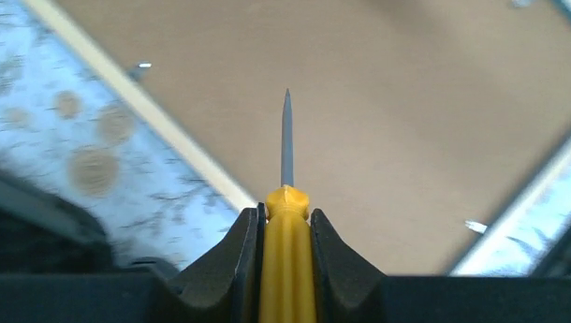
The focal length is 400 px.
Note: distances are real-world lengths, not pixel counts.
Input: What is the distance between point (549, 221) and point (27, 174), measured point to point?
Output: 44.2 cm
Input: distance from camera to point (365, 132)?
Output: 32.7 cm
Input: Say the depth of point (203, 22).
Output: 31.1 cm
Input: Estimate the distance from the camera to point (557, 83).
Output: 34.9 cm
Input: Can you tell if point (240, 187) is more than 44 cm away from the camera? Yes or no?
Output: no
